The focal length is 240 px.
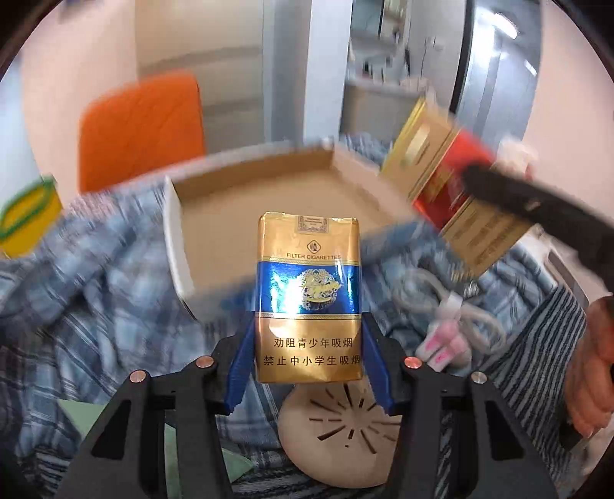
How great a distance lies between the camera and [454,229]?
0.108 m

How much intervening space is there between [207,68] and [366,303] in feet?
3.282

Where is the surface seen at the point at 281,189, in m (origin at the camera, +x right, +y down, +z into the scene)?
(-0.032, -0.087, 0.300)

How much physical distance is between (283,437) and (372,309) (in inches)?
4.76

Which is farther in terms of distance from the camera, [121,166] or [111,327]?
[121,166]

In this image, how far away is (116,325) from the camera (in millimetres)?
138

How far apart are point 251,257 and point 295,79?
4.084 feet

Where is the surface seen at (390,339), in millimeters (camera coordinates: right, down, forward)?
(36, 36, 92)

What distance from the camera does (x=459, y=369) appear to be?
0.454 ft

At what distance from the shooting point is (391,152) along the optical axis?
12.3 cm

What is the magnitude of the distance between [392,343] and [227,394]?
0.221 ft

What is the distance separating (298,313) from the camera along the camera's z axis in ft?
0.343

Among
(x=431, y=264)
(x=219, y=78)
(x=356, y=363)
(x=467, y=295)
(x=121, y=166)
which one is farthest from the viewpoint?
(x=219, y=78)

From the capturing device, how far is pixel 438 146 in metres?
0.099

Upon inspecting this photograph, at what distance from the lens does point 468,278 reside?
190 mm

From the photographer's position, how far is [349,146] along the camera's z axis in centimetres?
43.2

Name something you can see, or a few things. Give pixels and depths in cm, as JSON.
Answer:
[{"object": "round beige disc", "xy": [342, 434], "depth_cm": 9.2}, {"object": "gold-and-blue cigarette pack", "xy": [309, 292], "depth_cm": 10.7}, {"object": "open cardboard box", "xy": [246, 200], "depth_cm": 28.2}, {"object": "red pack", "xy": [453, 192], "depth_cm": 10.1}]

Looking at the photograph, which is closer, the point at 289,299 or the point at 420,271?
the point at 289,299
